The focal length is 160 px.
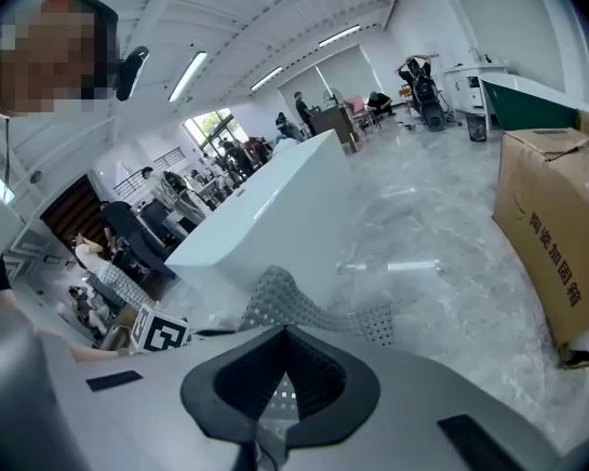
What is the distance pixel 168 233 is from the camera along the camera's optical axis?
2.81 meters

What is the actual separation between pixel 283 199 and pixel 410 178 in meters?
1.22

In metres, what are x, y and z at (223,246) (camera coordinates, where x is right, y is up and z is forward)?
(-0.201, -0.031, 0.433)

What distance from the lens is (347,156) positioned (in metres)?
2.31

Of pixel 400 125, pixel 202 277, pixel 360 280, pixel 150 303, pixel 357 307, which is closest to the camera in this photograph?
pixel 202 277

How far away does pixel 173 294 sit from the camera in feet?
5.91

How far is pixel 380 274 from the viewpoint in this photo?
0.73 meters

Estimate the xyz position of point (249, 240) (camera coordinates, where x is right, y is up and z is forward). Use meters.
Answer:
(-0.123, -0.013, 0.429)

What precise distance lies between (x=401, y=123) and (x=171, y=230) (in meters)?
4.88

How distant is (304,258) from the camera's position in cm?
63.6

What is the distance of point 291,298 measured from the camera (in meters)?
0.42

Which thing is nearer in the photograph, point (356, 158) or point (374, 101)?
point (356, 158)

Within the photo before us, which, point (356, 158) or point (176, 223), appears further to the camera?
point (176, 223)

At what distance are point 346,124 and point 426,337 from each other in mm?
2574

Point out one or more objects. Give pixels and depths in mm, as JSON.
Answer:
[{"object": "mat", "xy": [282, 296], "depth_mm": 404}, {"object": "tub", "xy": [260, 220], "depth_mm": 472}]

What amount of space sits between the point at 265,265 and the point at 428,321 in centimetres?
64.6

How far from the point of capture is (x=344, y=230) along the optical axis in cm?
103.6

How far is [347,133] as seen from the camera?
2.10 m
